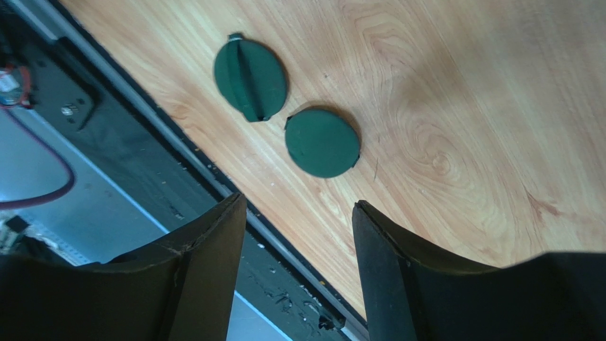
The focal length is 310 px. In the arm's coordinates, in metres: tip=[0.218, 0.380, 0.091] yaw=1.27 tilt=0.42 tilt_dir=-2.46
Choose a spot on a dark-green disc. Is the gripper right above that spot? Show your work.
Dark-green disc: pixel (323, 141)
Where the gripper would land: (333, 137)
Error right in the picture: about -0.007 m
Error up in the picture: about -0.004 m
Picture right, in the arm's axes = (cos(yaw), sin(yaw)) = (cos(1.27), sin(1.27)) = (0.296, 0.955)
Picture up, in the arm's axes = (-sin(yaw), cos(yaw)) = (-0.955, 0.296)
Move = error right * picture right + error up * picture up = -0.007 * (0.296, 0.955) + (-0.004) * (-0.955, 0.296) = (0.002, -0.008) m
Goal = tip + move = (0.218, 0.380) + (0.002, -0.008) = (0.220, 0.372) m
Distance to move = sqrt(0.002^2 + (-0.008)^2) = 0.008 m
Lined up (within 0.02 m)? 0.008 < 0.02, so yes
